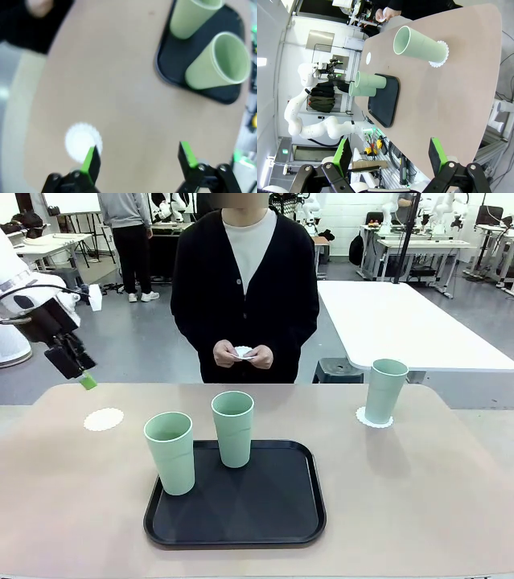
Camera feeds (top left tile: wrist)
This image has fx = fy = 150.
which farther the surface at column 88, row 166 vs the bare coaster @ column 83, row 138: bare coaster @ column 83, row 138
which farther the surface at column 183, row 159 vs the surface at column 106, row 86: surface at column 106, row 86
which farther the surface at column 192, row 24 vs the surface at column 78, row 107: surface at column 78, row 107
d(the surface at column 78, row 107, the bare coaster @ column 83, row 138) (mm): 76
